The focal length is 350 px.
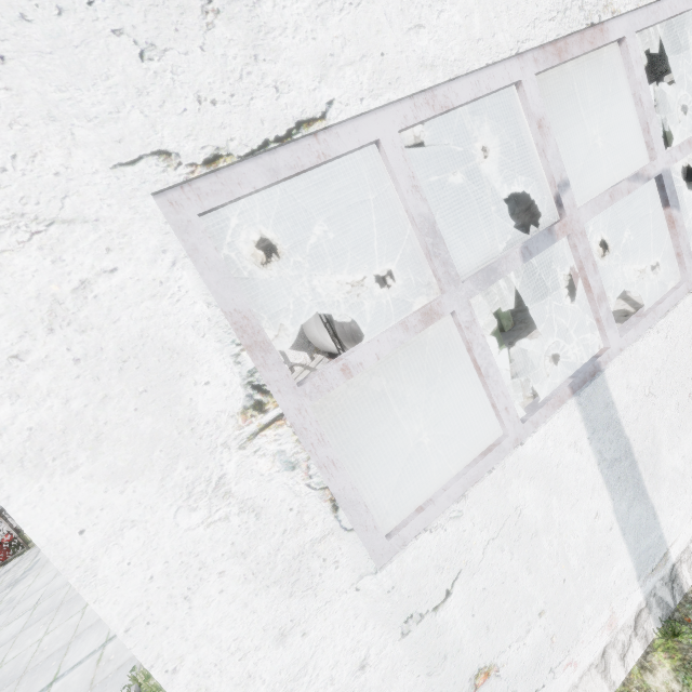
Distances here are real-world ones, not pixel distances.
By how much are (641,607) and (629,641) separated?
325 mm

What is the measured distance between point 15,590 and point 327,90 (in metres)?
17.3

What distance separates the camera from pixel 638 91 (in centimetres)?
300

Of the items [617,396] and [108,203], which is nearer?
[108,203]

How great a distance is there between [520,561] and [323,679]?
1609 millimetres

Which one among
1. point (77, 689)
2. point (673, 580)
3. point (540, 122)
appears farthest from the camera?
point (77, 689)

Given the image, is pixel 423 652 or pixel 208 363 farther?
pixel 423 652

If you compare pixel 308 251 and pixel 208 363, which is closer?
pixel 208 363

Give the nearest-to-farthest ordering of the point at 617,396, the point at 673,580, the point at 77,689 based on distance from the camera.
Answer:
the point at 617,396, the point at 673,580, the point at 77,689

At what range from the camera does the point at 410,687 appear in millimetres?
2309

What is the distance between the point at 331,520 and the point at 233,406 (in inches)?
35.8

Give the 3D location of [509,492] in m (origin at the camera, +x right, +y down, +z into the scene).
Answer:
(1.22, 1.09, 2.57)

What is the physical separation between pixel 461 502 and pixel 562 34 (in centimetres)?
351

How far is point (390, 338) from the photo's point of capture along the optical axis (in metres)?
2.19

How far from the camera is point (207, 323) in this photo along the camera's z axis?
1.75 m

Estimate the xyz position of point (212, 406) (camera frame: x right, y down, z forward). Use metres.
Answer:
(-0.69, 0.31, 1.78)

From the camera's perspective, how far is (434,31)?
2.17 metres

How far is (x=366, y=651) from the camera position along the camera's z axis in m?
2.17

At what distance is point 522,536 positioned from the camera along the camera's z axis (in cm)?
264

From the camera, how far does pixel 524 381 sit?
26.7 feet

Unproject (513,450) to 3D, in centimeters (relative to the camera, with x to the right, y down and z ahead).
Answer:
(125, 78, 260)

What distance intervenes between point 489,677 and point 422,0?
4645 mm

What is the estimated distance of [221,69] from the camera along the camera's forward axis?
173cm
